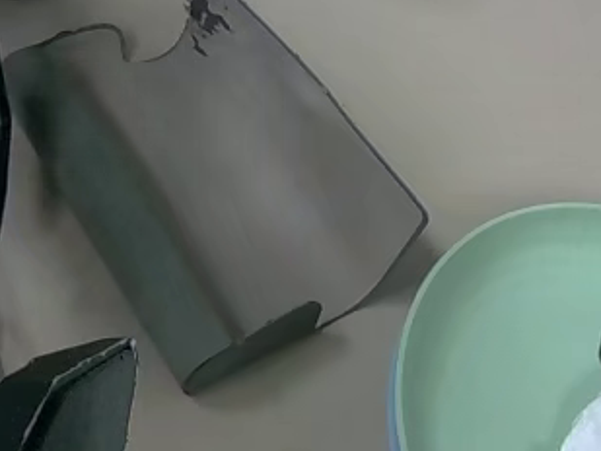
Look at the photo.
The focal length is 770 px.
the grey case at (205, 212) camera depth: 29.4cm
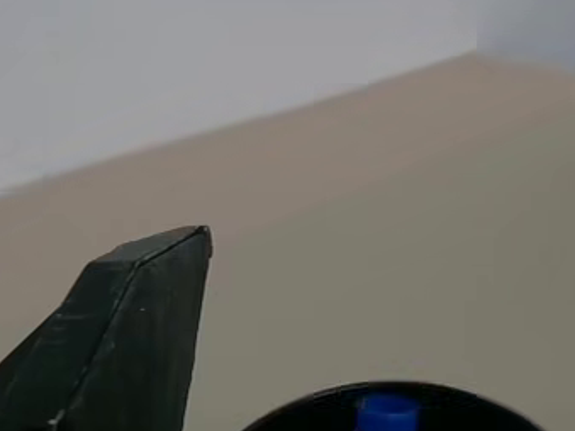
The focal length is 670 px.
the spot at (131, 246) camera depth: 9.8cm
